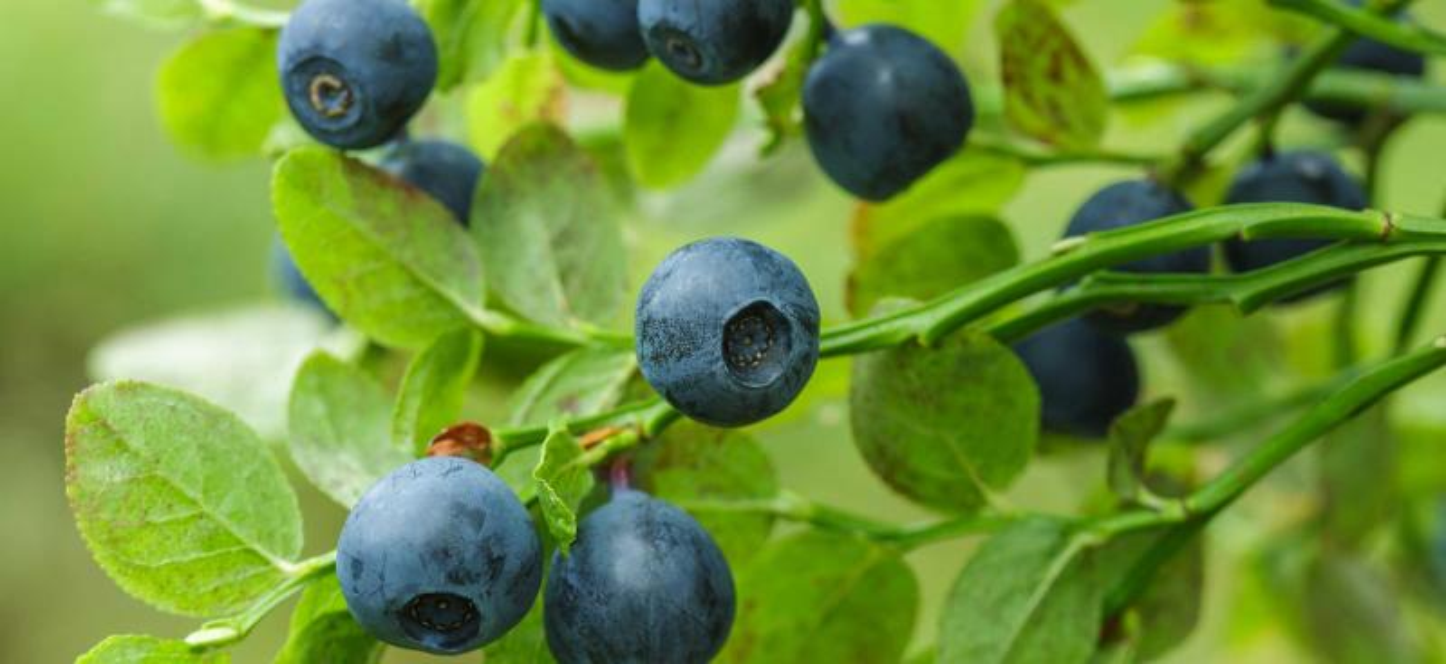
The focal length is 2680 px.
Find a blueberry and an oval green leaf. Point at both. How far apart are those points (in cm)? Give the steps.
Blueberry: at (440, 558), depth ≈ 11.0 cm
Oval green leaf: at (178, 498), depth ≈ 11.8 cm
Gap across the image ≈ 1.3 cm
Depth gap = 11.8 - 11.0 = 0.8 cm
Distance = sqrt(gap across the image^2 + depth gap^2) = sqrt(1.3^2 + 0.8^2) = 1.5 cm
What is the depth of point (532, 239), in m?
0.13
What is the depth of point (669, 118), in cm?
14.2
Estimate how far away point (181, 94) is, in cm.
15.0
